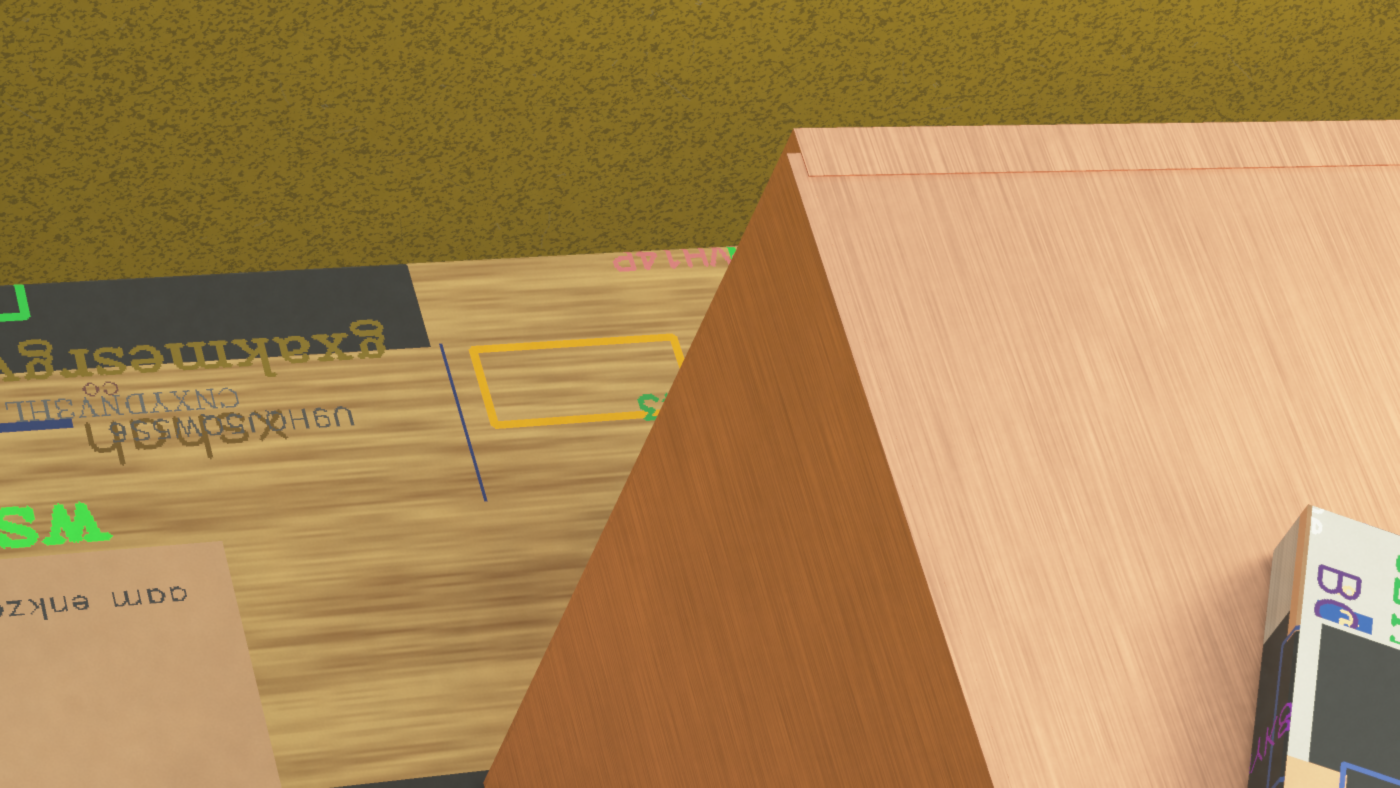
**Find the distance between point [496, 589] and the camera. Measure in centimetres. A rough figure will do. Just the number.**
111

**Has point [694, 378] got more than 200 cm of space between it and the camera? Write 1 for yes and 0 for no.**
0

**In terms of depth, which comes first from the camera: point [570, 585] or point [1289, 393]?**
point [1289, 393]

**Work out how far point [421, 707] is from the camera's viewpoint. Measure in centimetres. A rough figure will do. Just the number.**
108

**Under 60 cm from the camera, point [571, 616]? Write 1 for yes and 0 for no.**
0

